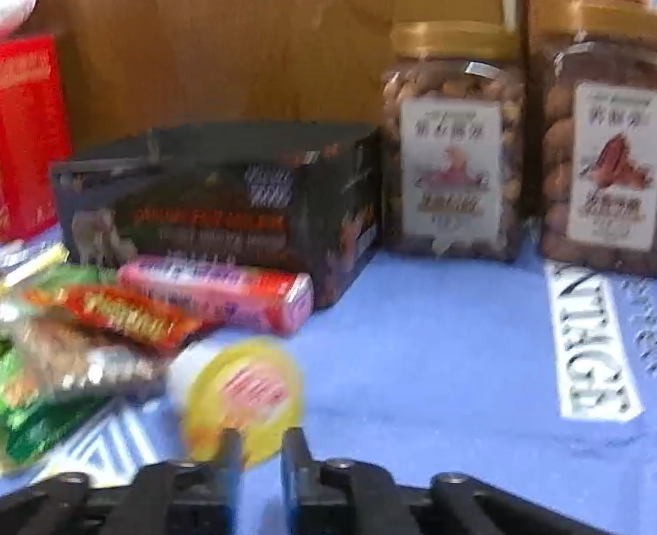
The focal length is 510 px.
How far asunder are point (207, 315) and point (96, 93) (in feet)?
1.157

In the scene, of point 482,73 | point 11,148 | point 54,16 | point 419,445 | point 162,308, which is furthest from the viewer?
point 54,16

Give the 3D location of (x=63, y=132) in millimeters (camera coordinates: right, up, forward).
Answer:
(-270, 147, 475)

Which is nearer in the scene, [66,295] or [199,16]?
[66,295]

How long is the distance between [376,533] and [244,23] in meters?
0.441

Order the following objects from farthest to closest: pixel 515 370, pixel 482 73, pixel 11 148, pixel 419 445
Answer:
pixel 11 148, pixel 482 73, pixel 515 370, pixel 419 445

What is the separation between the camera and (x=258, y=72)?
1.440 feet

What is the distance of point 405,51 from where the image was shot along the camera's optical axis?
32.4 centimetres

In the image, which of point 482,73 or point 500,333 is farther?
point 482,73

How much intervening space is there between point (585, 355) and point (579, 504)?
0.094 m

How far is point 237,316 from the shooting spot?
270mm

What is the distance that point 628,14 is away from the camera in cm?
25.1

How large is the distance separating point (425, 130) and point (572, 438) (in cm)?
21.0

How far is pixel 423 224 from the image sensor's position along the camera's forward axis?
13.51 inches

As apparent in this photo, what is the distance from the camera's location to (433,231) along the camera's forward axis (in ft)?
1.122

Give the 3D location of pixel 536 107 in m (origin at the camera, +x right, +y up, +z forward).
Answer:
(0.143, 0.109, 0.320)

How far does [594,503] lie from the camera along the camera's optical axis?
14.8 cm

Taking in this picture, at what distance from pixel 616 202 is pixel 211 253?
0.251 m

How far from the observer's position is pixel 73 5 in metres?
0.450

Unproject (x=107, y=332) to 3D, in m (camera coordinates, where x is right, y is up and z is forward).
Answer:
(-0.106, -0.030, 0.230)

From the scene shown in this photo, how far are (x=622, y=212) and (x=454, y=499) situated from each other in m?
0.273

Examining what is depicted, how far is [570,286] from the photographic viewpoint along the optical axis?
280 mm

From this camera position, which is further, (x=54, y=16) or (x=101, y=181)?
(x=54, y=16)
